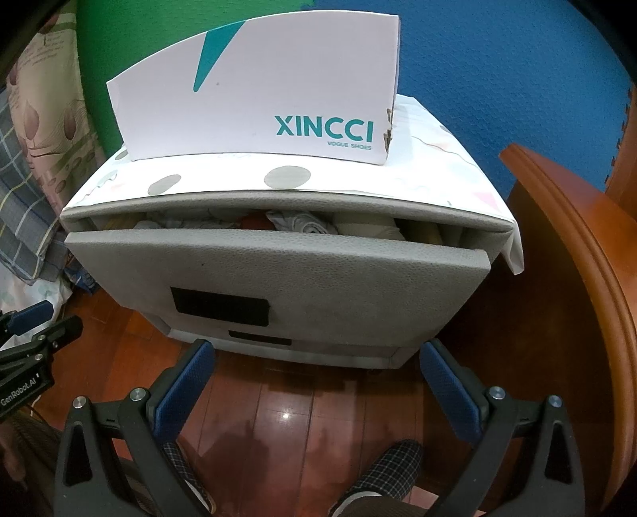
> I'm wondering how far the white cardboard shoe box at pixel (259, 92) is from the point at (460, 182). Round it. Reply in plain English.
The distance from the point at (460, 182) to the white cardboard shoe box at pixel (259, 92) is 17 centimeters.
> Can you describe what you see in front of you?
A small cabinet with a partly open drawer stands on a reddish wooden floor, with some fabric items visible inside the drawer and a box resting on its cloth-covered top. Behind it is a wall in green and blue, with curved brown wooden furniture to the right and hanging fabrics to the left. Two gripper jaws reach in from the bottom, and a person's feet in checked slippers are visible between and beside them.
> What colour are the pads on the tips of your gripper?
The pads on the gripper tips are blue.
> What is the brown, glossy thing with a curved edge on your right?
It is a piece of wooden furniture with a curved, polished edge.
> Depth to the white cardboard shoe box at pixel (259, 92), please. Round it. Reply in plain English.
The white cardboard shoe box at pixel (259, 92) lies at roughly 14 centimeters from the camera.
